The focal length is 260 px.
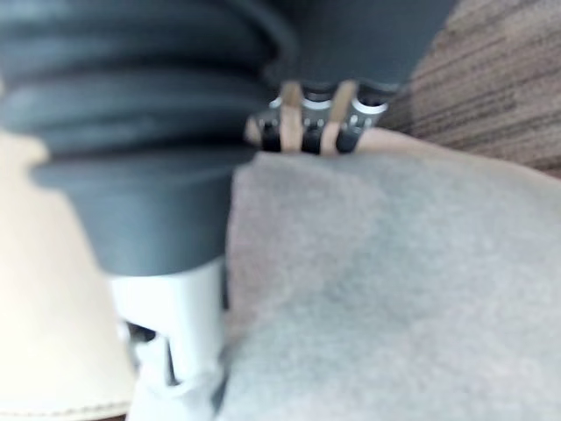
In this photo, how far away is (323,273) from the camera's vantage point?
0.373ft

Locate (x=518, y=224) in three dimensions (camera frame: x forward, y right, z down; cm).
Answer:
(12.2, 11.4, 0.1)

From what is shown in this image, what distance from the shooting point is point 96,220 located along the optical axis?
63mm

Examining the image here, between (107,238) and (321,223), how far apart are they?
0.087 metres

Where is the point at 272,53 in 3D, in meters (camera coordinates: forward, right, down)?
(0.063, 0.000, -0.039)

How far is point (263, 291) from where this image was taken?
109 millimetres

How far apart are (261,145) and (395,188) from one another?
2.76 inches

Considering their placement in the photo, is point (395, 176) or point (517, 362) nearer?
point (517, 362)

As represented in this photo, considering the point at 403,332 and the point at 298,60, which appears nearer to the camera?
the point at 298,60

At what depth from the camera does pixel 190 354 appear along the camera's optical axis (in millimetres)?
83

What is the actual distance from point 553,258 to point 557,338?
0.037 meters

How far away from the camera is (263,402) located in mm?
88

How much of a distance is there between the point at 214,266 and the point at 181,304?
0.014m

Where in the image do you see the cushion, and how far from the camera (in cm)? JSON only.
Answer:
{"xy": [394, 290], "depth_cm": 10.9}

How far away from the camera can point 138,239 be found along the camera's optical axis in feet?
0.213

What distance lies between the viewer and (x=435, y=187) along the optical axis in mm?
131

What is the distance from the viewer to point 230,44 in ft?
0.179
